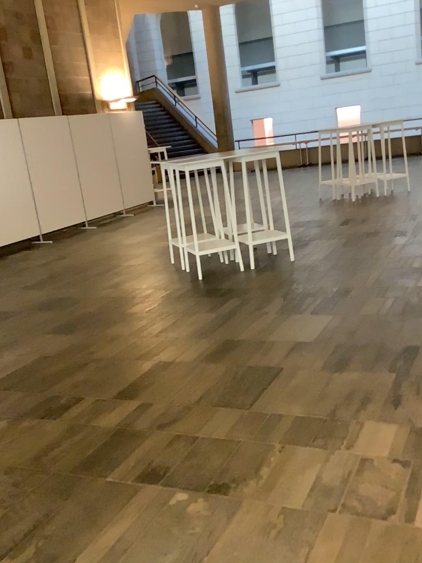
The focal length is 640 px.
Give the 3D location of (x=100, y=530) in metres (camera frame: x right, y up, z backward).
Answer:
(-0.43, -0.97, -2.47)

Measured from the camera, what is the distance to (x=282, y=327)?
15.1ft

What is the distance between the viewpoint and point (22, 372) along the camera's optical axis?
169 inches

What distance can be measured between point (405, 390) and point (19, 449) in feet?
6.64

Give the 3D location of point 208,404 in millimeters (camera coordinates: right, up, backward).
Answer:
(-16, -677, -3472)

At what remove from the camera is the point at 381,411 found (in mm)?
3154

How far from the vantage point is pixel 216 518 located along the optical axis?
8.06 ft

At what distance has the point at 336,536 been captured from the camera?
2.26m

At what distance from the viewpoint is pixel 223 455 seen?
292 centimetres

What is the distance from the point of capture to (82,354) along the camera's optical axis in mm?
4503

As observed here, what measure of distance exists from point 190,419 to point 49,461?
732 millimetres

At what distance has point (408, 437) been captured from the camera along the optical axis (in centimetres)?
286

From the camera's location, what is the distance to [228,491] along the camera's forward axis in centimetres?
263

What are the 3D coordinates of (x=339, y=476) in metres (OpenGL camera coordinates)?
(0.54, -0.81, -2.63)
